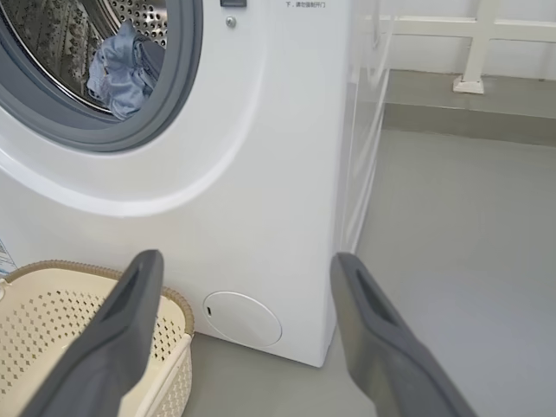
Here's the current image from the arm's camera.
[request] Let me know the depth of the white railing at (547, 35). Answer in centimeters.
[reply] 92.2 cm.
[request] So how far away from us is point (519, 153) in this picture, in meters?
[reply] 0.971 m.
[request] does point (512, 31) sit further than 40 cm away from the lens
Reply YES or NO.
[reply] YES.
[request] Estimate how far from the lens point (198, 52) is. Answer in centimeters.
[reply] 35.4 cm.
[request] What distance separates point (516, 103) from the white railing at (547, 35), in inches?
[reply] 5.8 in.
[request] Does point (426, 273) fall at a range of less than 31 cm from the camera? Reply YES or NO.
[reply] NO.
